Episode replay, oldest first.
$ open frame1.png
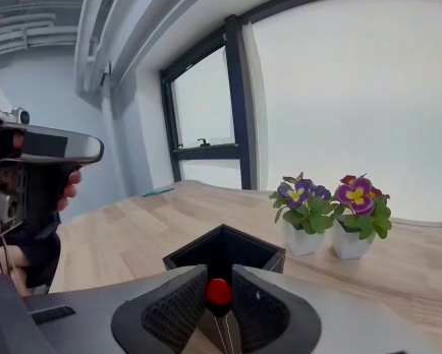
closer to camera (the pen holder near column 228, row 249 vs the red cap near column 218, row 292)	the red cap
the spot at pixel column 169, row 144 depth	61 inches
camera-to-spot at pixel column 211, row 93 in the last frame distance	43 inches
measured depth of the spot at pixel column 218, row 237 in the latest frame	7 inches
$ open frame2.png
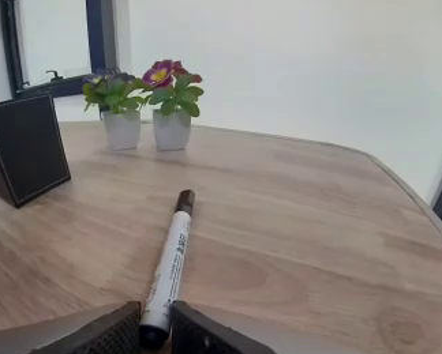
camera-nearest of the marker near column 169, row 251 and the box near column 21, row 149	the marker
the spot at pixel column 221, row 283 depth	5 inches
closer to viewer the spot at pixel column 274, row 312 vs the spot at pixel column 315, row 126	the spot at pixel column 274, row 312
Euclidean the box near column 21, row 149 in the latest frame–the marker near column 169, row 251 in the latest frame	8 inches
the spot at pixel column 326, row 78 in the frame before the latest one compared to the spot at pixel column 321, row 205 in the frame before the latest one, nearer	the spot at pixel column 321, row 205 in the frame before the latest one
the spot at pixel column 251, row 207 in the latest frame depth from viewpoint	9 inches
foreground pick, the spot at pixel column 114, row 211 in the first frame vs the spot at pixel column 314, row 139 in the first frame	the spot at pixel column 114, row 211 in the first frame
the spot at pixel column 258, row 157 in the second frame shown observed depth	15 inches
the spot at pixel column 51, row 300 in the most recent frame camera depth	3 inches
